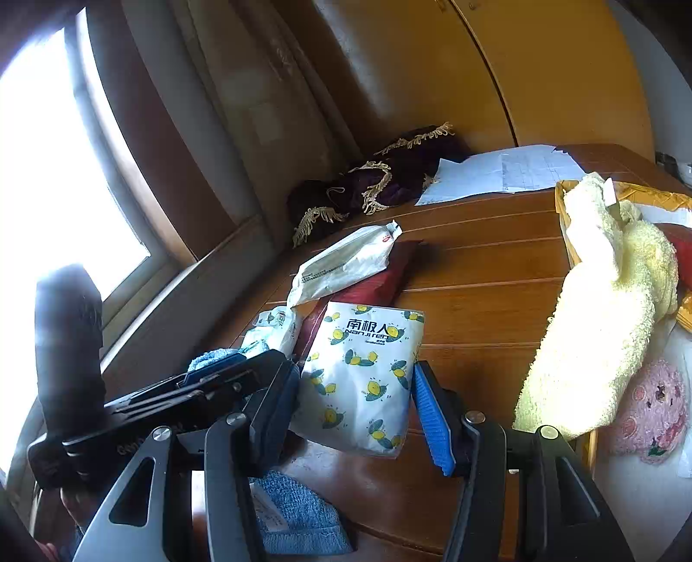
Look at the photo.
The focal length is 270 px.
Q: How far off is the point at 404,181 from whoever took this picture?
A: 42.8 centimeters
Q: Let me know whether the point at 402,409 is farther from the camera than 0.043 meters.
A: yes
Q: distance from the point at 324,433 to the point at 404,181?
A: 42.9 centimeters
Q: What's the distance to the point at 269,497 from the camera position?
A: 11.7 centimeters
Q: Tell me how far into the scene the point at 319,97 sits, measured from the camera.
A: 53.5 centimeters
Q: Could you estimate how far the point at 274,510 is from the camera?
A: 10.7 centimeters
